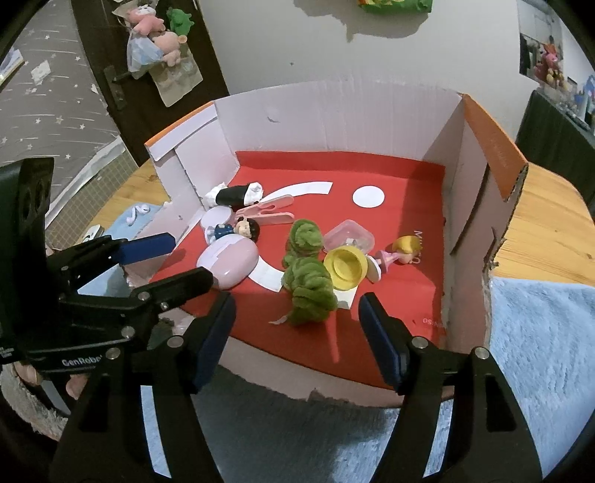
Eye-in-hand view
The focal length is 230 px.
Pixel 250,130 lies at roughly 0.257 m from the camera.
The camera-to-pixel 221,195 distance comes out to 0.236 m.
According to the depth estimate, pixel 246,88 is 1.284 m from the camera.
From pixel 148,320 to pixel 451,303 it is 0.187 m.
